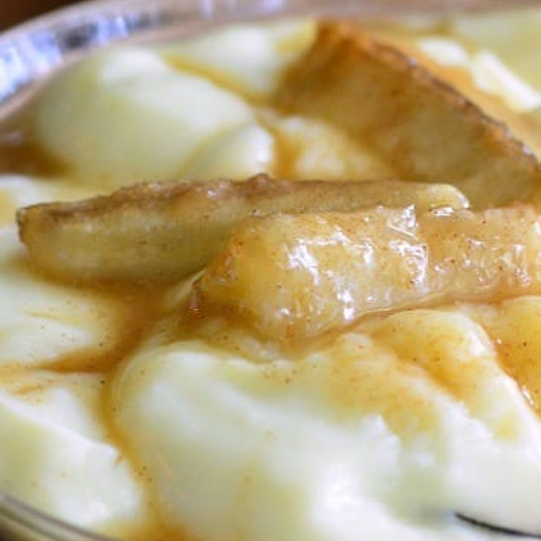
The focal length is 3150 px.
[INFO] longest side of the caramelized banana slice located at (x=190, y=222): 1.7 inches
